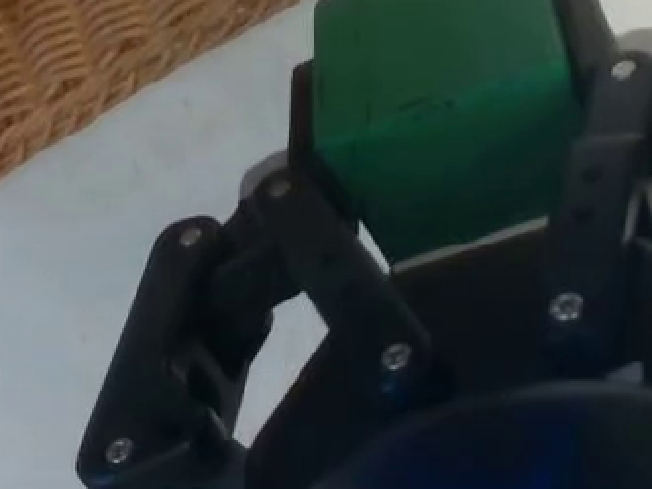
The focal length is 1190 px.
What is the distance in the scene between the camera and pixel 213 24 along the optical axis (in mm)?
378

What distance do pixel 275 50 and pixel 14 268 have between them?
0.159 meters

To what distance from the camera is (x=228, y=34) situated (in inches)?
15.12

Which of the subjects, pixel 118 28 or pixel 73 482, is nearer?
pixel 118 28

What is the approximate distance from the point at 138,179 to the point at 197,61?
0.208 ft

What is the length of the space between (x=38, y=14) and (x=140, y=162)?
9.0 centimetres

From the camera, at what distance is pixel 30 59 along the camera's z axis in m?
0.408

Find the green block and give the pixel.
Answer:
(446, 89)

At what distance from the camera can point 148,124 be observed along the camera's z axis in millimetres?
474

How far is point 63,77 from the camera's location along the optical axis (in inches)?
15.65

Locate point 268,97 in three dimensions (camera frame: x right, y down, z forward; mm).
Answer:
(-23, -58, 469)

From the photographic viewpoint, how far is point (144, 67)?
39.0cm

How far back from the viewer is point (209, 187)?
1.631 feet

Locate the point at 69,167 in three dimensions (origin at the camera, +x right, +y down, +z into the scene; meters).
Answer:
(-0.105, -0.031, 0.486)

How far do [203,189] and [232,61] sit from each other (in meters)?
0.064

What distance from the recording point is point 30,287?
529 millimetres
